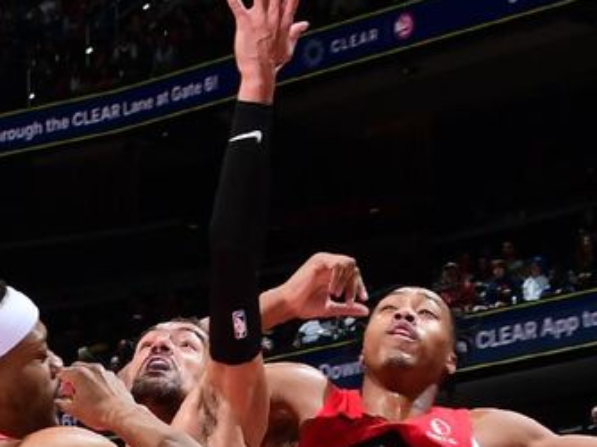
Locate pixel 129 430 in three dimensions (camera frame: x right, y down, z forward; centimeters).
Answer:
(-36, 45, 459)

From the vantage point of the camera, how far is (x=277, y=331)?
25081 millimetres

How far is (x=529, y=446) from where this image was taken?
601 centimetres

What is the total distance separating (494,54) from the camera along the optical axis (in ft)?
91.8

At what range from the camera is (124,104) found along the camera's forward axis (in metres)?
28.5

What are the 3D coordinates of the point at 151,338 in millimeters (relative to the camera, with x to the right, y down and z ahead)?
(-428, 335, 6191)

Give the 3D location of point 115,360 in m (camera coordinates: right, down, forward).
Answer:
(-2.25, 1.68, 26.10)

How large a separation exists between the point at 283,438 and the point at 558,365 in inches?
755

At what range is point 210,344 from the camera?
5.37 m

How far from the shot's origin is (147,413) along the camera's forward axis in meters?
4.67

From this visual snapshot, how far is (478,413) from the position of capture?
240 inches

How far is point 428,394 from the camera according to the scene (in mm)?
6015

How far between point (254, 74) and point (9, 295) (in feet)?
3.91

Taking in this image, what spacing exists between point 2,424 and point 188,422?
1.13m

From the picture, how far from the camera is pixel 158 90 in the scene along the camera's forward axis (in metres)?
28.1

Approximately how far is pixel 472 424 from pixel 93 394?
1603 mm
